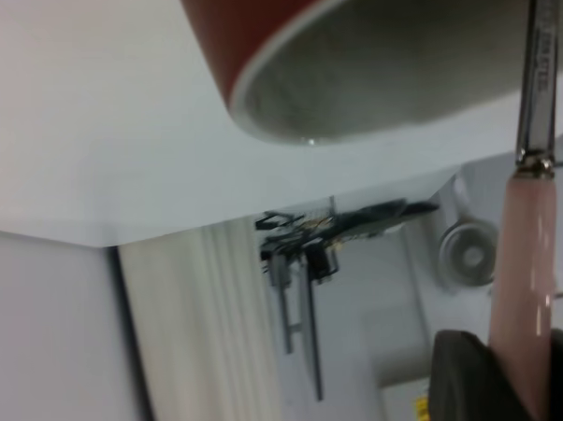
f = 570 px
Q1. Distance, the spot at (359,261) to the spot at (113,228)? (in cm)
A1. About 178.1cm

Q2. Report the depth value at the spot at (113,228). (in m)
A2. About 0.638m

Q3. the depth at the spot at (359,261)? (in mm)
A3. About 2334mm

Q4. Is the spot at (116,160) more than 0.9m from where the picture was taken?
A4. No

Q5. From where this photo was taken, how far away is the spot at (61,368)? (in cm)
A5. About 58.2cm

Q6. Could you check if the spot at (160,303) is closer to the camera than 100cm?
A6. Yes

